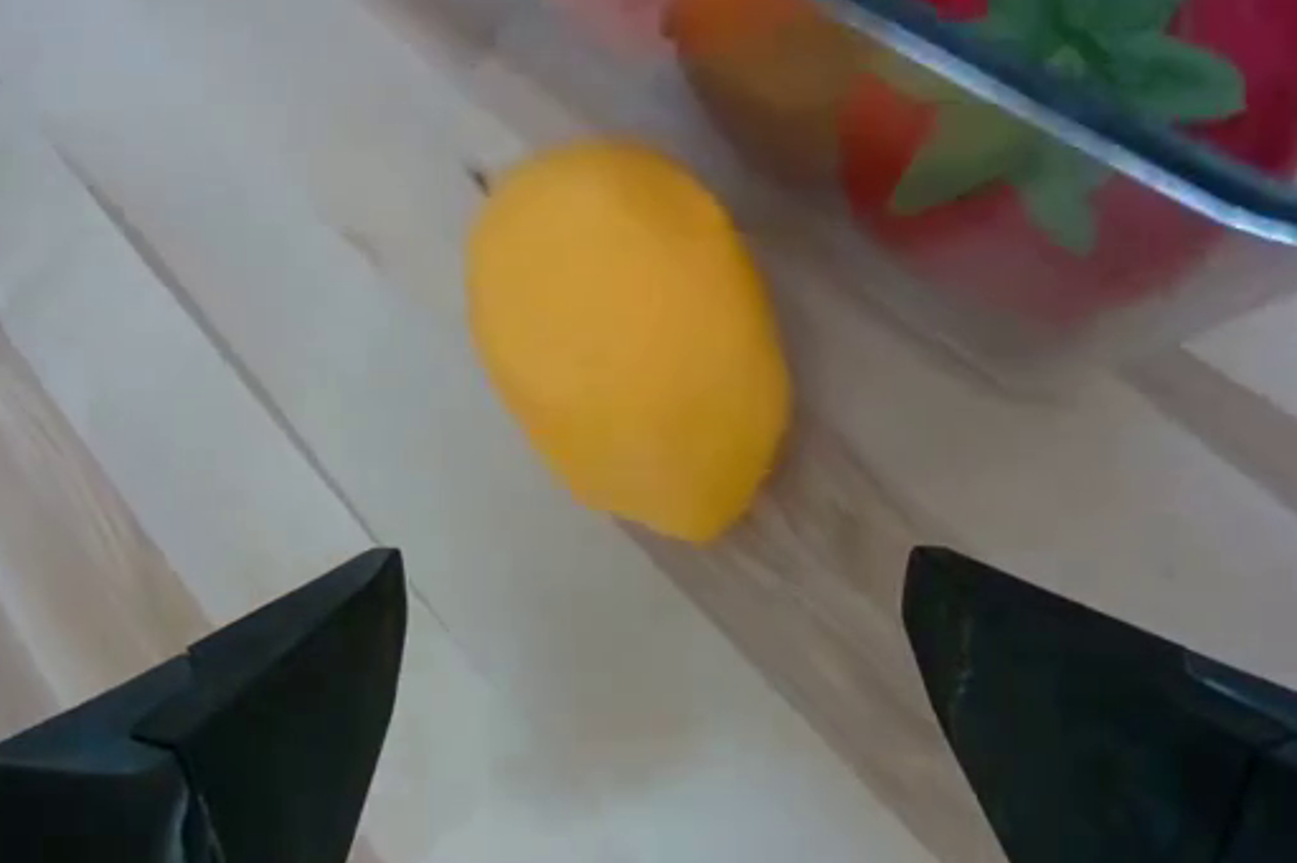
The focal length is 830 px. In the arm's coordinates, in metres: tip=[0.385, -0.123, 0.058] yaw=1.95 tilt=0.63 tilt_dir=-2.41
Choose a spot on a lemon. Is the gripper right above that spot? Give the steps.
Lemon: pixel (625, 333)
Where the gripper would land: (705, 611)
Gap right in the image ≈ -0.007 m
Gap up in the image ≈ 0.043 m
Image right, in the arm's axes = (cos(yaw), sin(yaw)) = (cos(1.95), sin(1.95)) = (-0.370, 0.929)
Image up, in the arm's axes = (-sin(yaw), cos(yaw)) = (-0.929, -0.370)
Move = gap right × image right + gap up × image up = -0.007 × (-0.370, 0.929) + 0.043 × (-0.929, -0.370) = (-0.037, -0.022) m
New position = tip + move = (0.385, -0.123) + (-0.037, -0.022) = (0.348, -0.145) m
Length of the move = √((-0.037)² + (-0.022)²) = 0.043 m
Lined up (within 0.02 m)? 0.043 ≥ 0.02, so no
